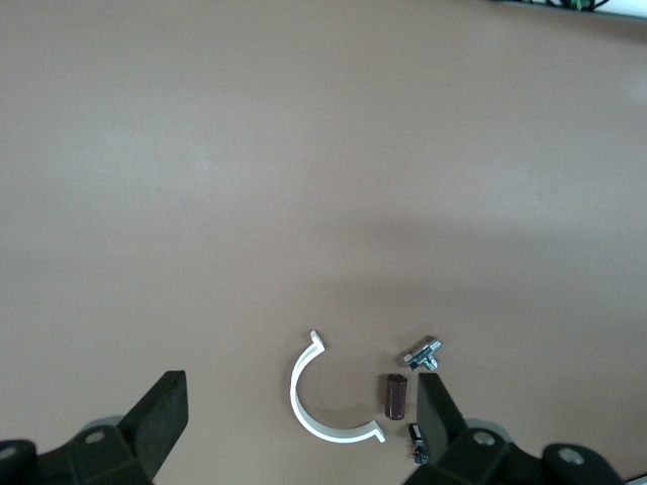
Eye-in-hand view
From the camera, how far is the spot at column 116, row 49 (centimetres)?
Somewhere near 51.6 centimetres.

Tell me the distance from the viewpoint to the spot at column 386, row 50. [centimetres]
53.7 centimetres.

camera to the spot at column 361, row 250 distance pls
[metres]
The camera is 0.571 metres from the spot at column 361, row 250.

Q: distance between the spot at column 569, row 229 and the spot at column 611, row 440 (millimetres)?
The distance is about 361 millimetres.

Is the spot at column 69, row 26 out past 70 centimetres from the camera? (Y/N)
N

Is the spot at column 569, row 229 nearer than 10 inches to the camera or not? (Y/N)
N

